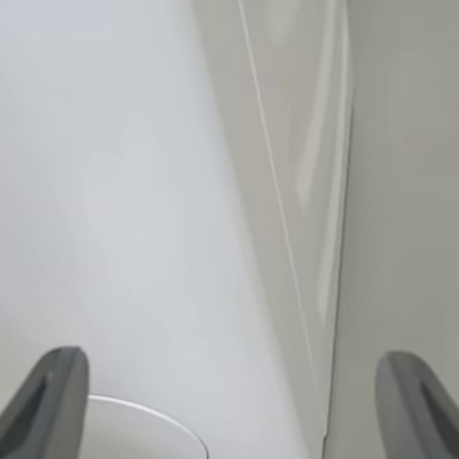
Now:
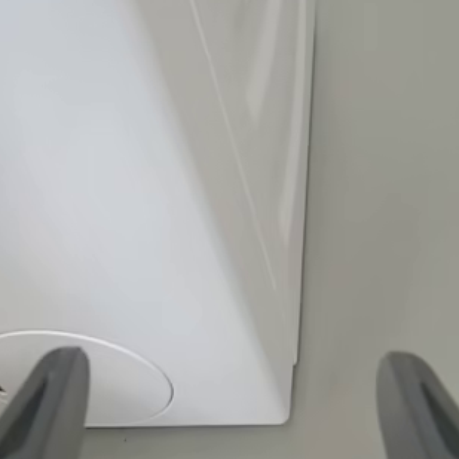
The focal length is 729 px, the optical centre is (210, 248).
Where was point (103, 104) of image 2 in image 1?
[179, 201]
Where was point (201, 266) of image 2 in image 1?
[251, 347]
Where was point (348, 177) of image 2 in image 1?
[380, 254]
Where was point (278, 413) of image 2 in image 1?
out of view
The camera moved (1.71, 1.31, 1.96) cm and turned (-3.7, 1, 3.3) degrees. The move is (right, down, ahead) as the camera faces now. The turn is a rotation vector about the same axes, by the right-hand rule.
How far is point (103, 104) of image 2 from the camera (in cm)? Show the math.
Same point in image 1: (179, 201)
Lens distortion: small
Corrected for the turn = (179, 201) rotated by (3.7, -1, -3.3) degrees = (162, 156)
Disparity in x = 162 - 103 = 59 px
Pixels from centre = 162 - 210 = -48 px
Depth = (focal length · move right - pixels from centre · move ahead) / disparity = (729 · 1.71 - (-48) · 1.96) / 59 = (1246.59 - (-94.08)) / 59 = 1340.67 / 59 = 22.7 cm
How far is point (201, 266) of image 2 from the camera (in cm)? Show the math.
Same point in image 1: (251, 347)
Lens distortion: small
Corrected for the turn = (251, 347) rotated by (3.7, -1, -3.3) degrees = (242, 297)
Disparity in x = 242 - 201 = 41 px
Pixels from centre = 242 - 210 = 32 px
Depth = (focal length · move right - pixels from centre · move ahead) / disparity = (729 · 1.71 - 32 · 1.96) / 41 = (1246.59 - 62.72) / 41 = 1183.87 / 41 = 28.9 cm
